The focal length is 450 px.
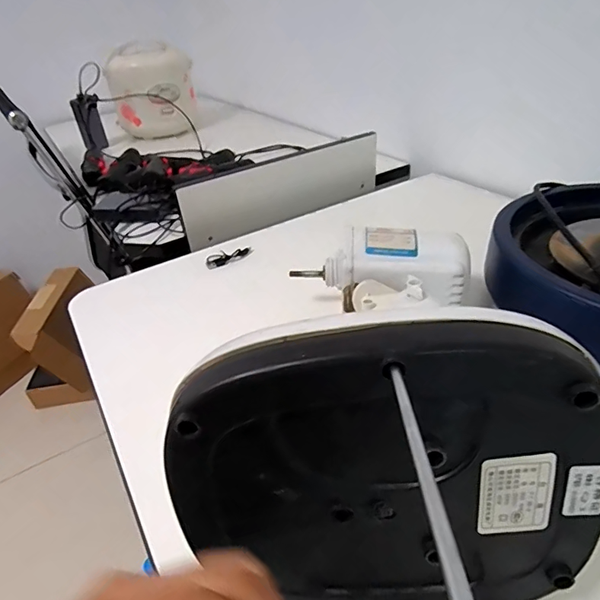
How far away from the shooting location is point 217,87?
141.3 cm

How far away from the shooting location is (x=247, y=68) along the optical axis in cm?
140.4

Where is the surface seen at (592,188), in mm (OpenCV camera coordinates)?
(366, -140, 559)

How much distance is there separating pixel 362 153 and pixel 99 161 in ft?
1.964

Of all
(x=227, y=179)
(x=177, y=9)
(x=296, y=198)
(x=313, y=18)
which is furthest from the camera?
(x=313, y=18)

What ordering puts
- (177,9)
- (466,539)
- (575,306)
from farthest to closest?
(177,9) > (575,306) > (466,539)

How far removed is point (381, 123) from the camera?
1665 millimetres

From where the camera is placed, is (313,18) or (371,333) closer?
(371,333)

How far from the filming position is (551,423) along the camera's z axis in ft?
0.664

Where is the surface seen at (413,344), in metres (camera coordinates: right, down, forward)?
(0.049, 0.019, 0.194)

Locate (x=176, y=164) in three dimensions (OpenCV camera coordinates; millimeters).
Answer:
(-250, -273, 902)

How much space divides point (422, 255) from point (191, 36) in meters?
1.110

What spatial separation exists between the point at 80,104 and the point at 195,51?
0.368 m

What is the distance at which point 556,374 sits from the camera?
0.630 ft

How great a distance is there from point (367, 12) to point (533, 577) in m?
1.555

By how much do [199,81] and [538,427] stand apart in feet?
4.684

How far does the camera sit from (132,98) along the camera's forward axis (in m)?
1.121

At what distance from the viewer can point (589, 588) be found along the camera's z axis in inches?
10.92

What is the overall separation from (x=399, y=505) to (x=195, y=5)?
1.307m

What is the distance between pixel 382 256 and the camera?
45.5cm

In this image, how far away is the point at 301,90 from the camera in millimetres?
1531

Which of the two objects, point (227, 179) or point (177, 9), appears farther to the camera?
point (177, 9)

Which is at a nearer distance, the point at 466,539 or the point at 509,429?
the point at 509,429
